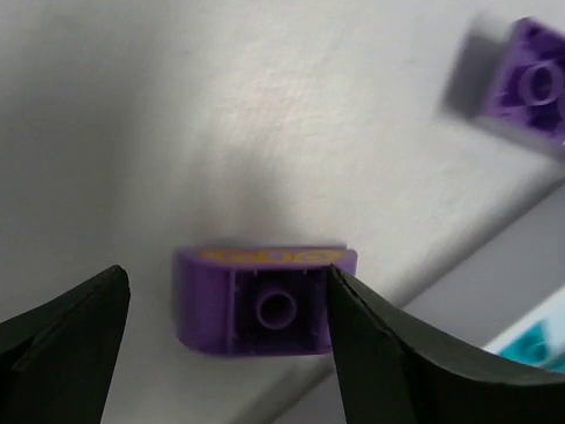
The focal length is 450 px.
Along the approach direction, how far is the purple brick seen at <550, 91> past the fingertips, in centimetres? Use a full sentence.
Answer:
Ignoring sideways offset, the purple brick seen at <550, 91> is ahead of the fingertips along the approach axis by 4.5 cm.
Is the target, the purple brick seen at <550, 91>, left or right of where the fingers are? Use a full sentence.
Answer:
Aligning the TCP with the purple brick seen at <550, 91> requires a shift to the right.
